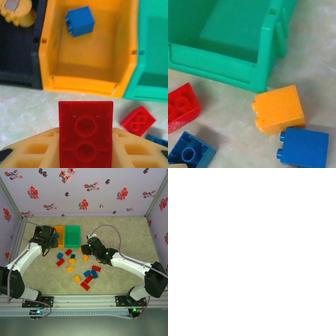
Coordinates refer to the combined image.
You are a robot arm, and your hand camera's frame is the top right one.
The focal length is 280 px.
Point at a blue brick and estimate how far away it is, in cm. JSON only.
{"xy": [305, 149], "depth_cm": 24.2}
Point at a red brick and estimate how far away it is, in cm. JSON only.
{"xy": [176, 107], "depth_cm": 28.3}
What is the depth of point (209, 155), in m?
0.257
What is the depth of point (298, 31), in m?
0.315
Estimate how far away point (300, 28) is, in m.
0.317
